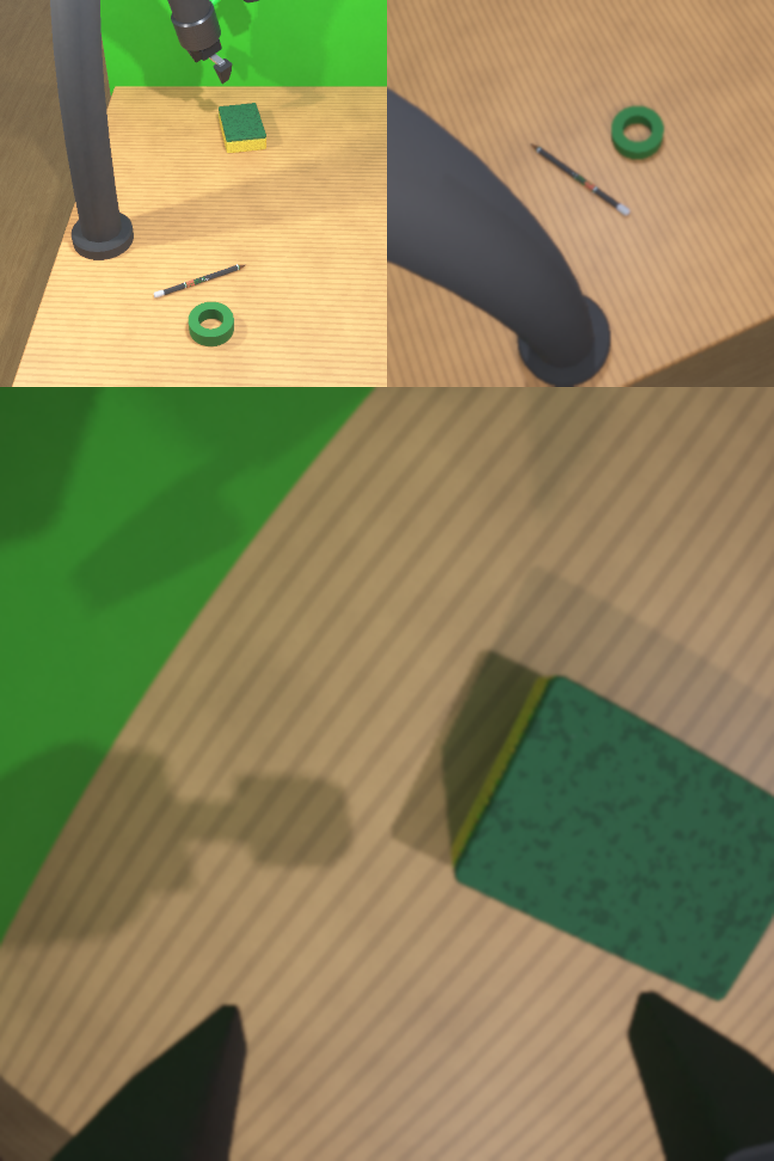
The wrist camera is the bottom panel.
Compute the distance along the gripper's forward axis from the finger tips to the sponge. 2.8 inches forward.
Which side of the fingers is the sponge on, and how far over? Close to 2.4 inches right.
